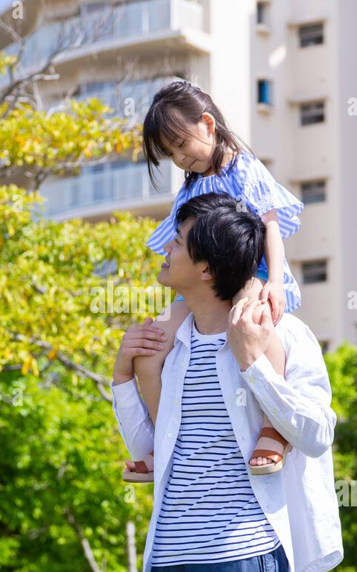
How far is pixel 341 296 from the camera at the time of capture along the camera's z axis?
32280 millimetres

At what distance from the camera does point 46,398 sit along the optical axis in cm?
1731

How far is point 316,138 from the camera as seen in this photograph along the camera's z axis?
113 feet

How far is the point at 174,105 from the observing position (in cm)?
355

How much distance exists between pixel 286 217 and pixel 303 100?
3159 cm

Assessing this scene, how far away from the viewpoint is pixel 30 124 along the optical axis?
10.3 m

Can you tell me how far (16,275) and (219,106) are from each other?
631cm

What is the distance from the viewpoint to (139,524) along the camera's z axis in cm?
2051

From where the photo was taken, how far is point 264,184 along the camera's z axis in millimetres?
3593

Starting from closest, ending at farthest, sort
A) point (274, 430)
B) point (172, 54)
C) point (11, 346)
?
point (274, 430) < point (11, 346) < point (172, 54)

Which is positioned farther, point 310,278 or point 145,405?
point 310,278

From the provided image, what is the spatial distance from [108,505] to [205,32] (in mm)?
17326

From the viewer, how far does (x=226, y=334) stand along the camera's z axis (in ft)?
10.5

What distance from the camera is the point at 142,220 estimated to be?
12127 mm

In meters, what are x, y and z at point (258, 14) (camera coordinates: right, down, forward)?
(2.26, -7.72, 34.50)

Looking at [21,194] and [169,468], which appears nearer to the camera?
[169,468]

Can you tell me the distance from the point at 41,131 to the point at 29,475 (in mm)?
9992

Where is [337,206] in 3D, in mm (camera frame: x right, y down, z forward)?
(4418, -2195, 33513)

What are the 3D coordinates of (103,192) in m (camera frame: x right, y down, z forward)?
(-1.97, -2.46, 31.62)

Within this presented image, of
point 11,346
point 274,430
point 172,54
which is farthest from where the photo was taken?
point 172,54

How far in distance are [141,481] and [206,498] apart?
306mm

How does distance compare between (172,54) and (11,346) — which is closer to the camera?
(11,346)

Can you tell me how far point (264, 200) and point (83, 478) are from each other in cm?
1520
